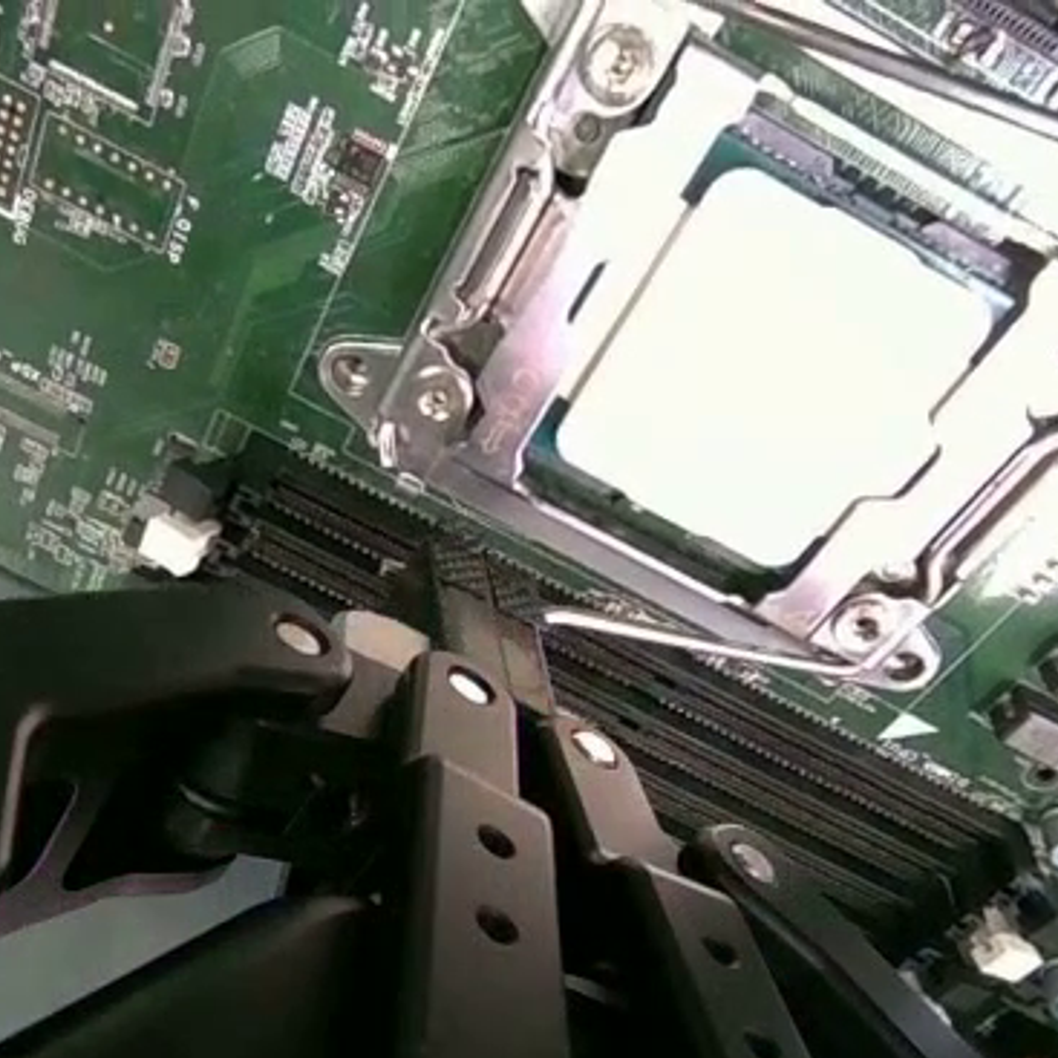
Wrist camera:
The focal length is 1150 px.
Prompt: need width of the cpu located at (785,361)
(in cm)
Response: I'd estimate 4.3 centimetres.

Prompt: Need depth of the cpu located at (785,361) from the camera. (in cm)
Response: The depth is 14.2 centimetres.

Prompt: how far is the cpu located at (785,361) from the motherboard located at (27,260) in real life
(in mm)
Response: 104 millimetres or so.

